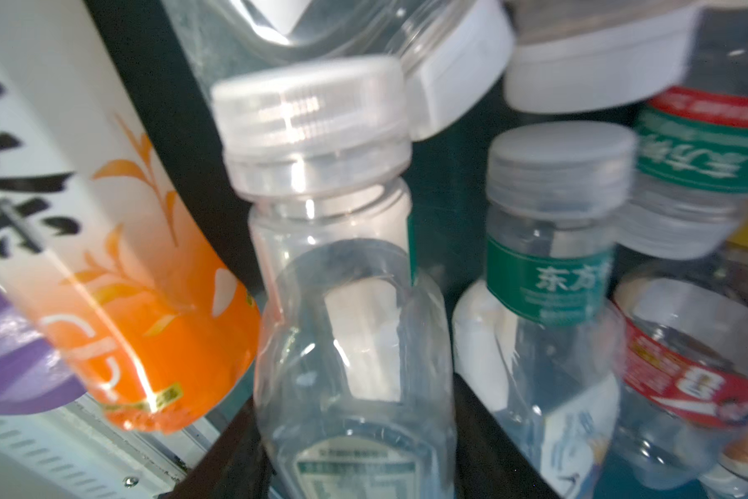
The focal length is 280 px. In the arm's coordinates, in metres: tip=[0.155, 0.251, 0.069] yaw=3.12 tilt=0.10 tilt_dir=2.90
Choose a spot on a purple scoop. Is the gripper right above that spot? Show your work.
Purple scoop: at (25, 373)
Where the gripper would land: (350, 375)
Gap right in the picture: about -0.148 m
Gap up in the picture: about -0.024 m
Picture right, in the arm's axes = (cos(yaw), sin(yaw)) = (cos(3.12), sin(3.12)) = (-1.000, 0.022)
Picture up, in the arm's axes = (-sin(yaw), cos(yaw)) = (-0.022, -1.000)
Move = gap right * picture right + gap up * picture up = -0.148 * (-1.000, 0.022) + (-0.024) * (-0.022, -1.000) = (0.149, 0.021) m
New position = tip + move = (0.155, 0.251) + (0.149, 0.021) = (0.304, 0.272) m
Length of the move = sqrt(0.149^2 + 0.021^2) = 0.150 m
Lined up (within 0.02 m)? 0.150 >= 0.02, so no
